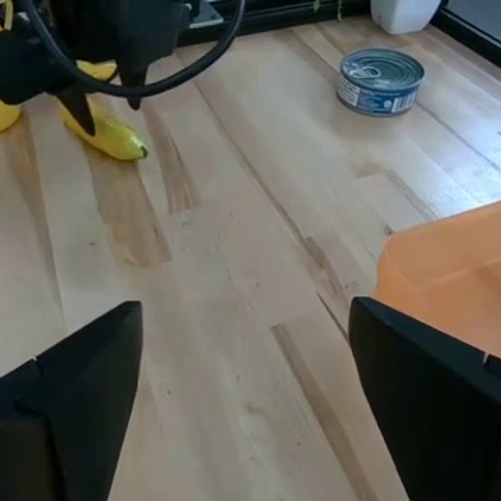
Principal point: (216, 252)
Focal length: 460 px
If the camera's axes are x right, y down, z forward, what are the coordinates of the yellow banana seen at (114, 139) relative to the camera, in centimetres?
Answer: -9.0, -9.7, 41.5
